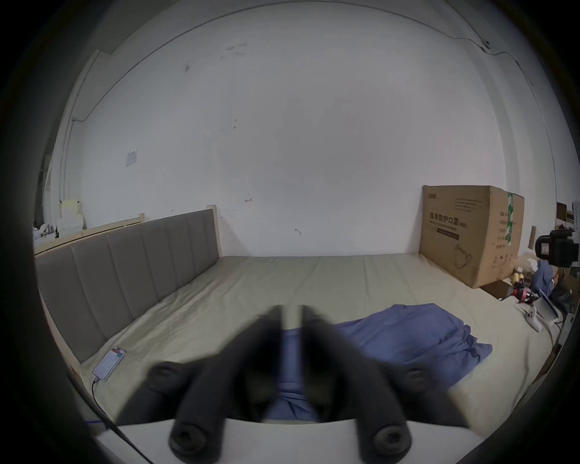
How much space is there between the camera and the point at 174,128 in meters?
1.083

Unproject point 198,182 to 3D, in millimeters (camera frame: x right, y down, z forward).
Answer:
(-704, -388, 1163)

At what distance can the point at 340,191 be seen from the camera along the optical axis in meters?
1.072

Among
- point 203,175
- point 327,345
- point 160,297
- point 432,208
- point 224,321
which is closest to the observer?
point 327,345

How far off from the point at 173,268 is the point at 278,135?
3.351ft

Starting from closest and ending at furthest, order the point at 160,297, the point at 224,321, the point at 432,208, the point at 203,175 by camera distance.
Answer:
the point at 224,321
the point at 160,297
the point at 432,208
the point at 203,175

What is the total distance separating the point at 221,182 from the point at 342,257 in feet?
3.263

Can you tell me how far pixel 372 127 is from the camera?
94.4cm

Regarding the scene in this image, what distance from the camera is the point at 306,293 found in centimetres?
70.3

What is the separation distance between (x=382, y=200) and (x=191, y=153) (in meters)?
1.473

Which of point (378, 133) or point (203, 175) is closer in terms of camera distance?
point (378, 133)

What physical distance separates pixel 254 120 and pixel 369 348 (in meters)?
1.371

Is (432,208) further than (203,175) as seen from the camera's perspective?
No

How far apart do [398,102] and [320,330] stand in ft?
4.934

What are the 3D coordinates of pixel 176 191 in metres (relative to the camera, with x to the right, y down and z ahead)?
(-0.944, -0.346, 1.199)

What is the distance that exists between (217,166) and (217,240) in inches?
21.58

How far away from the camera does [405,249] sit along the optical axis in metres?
1.098

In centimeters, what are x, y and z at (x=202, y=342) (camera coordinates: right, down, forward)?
(-26.9, 33.8, 41.2)

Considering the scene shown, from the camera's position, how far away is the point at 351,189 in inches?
41.77

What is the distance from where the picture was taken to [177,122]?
107.0 centimetres

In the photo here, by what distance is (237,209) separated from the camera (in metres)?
1.177

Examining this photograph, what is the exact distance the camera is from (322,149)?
1.026 meters

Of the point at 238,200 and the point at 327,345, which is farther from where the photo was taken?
the point at 238,200
